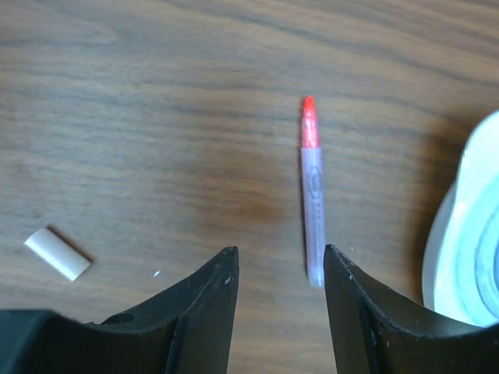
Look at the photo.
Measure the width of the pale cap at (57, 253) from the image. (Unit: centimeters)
1.3 cm.
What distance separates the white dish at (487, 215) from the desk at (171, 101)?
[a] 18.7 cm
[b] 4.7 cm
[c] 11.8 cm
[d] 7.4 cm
[a] 18.7 cm
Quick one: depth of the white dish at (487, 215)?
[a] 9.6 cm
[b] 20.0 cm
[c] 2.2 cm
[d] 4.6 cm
[b] 20.0 cm
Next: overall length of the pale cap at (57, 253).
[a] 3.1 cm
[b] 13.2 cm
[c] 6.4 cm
[a] 3.1 cm
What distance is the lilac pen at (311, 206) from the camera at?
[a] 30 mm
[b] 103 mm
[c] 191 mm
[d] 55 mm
[c] 191 mm
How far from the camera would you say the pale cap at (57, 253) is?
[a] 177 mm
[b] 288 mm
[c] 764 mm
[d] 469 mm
[a] 177 mm
